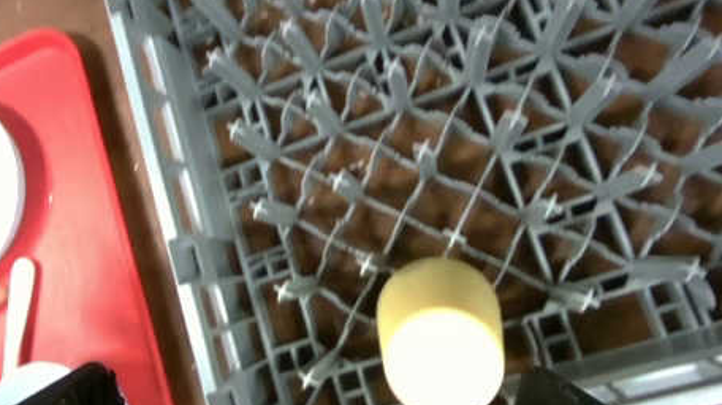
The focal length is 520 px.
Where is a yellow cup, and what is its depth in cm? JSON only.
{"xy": [440, 336], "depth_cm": 24.0}
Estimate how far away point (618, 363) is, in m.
0.308
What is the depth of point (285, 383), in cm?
37.9
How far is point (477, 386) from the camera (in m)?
0.234
